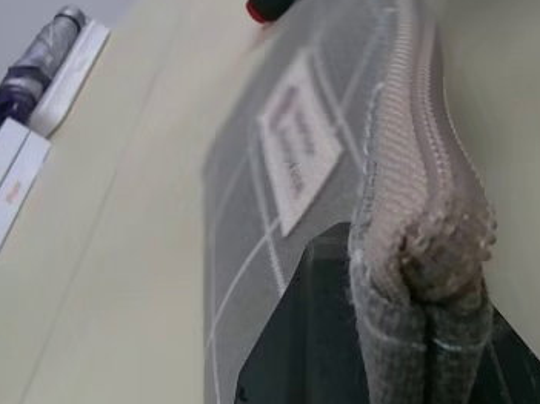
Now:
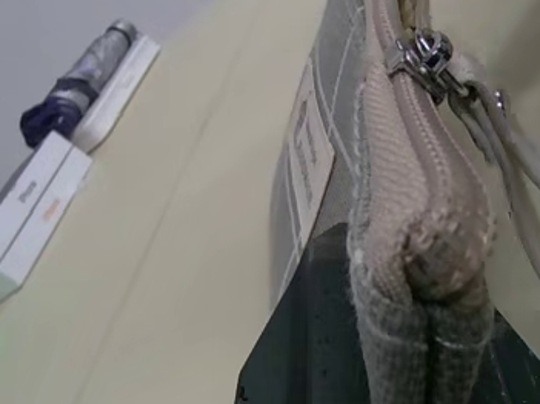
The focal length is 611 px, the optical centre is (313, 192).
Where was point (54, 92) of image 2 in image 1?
[7, 81]
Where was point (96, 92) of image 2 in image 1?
[48, 78]
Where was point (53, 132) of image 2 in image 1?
[8, 119]
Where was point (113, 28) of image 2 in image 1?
[60, 15]
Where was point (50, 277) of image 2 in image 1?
[16, 254]
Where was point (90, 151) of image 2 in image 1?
[48, 135]
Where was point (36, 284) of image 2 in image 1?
[4, 264]
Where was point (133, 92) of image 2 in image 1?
[85, 76]
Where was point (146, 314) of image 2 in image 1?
[105, 267]
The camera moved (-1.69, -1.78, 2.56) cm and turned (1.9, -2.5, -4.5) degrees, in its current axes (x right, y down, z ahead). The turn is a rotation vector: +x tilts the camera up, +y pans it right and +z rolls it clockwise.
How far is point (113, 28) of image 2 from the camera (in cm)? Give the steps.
In image 1: (60, 15)
Lens distortion: small
Without the rotation = (60, 15) rotated by (-1.9, 2.5, 4.5) degrees = (106, 22)
Shift in x = 106 - 113 = -7 px, too small to triangulate
Estimated depth: about 76.9 cm
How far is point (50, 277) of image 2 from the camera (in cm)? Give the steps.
In image 1: (16, 254)
Lens distortion: small
Without the rotation = (16, 254) rotated by (-1.9, 2.5, 4.5) degrees = (43, 251)
Shift in y = 251 - 277 = -26 px
Pixels from centre = 251 - 192 = 59 px
Depth = (focal length * move down - pixels from centre * move ahead) / shift = (611 * (-1.78) - 59 * 2.56) / (-26) = (-1087.58 - 151.04) / (-26) = -1238.62 / (-26) = 47.6 cm
